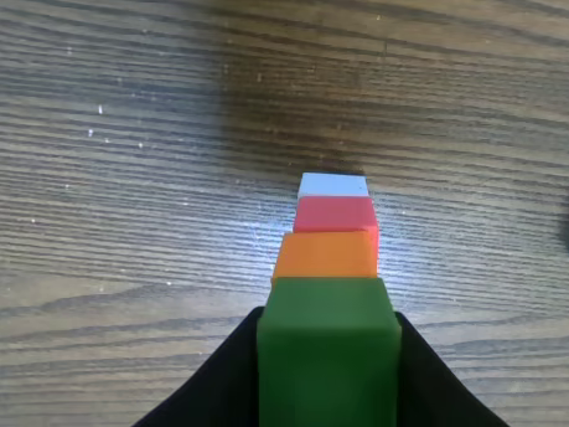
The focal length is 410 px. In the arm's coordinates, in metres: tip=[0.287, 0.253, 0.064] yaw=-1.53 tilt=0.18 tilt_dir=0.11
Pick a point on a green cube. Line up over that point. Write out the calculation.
Green cube: pixel (327, 334)
Spot straight below the gripper: (326, 332)
Gap right in the picture ≈ 0.001 m
Gap up in the picture ≈ 0.014 m
Picture right, in the arm's axes = (cos(yaw), sin(yaw)) = (cos(-1.53), sin(-1.53)) = (0.041, -0.999)
Picture up, in the arm's axes = (-sin(yaw), cos(yaw)) = (0.999, 0.041)
Move = gap right × picture right + gap up × picture up = 0.001 × (0.041, -0.999) + 0.014 × (0.999, 0.041) = (0.014, 0.000) m
New position = tip + move = (0.287, 0.253) + (0.014, 0.000) = (0.301, 0.253) m
Length of the move = √(0.014² + 0.000²) = 0.014 m
Lined up before moving (within 0.02 m)? 0.014 < 0.02, so yes
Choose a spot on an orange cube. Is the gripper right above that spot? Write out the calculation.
Orange cube: pixel (326, 256)
Spot straight below the gripper: (326, 332)
Gap right in the picture ≈ 0.000 m
Gap up in the picture ≈ 0.016 m
Picture right, in the arm's axes = (cos(yaw), sin(yaw)) = (cos(-1.53), sin(-1.53)) = (0.041, -0.999)
Picture up, in the arm's axes = (-sin(yaw), cos(yaw)) = (0.999, 0.041)
Move = gap right × picture right + gap up × picture up = 0.000 × (0.041, -0.999) + 0.016 × (0.999, 0.041) = (0.016, 0.001) m
New position = tip + move = (0.287, 0.253) + (0.016, 0.001) = (0.303, 0.254) m
Length of the move = √(0.016² + 0.001²) = 0.016 m
Lined up (within 0.02 m)? 0.016 < 0.02, so yes
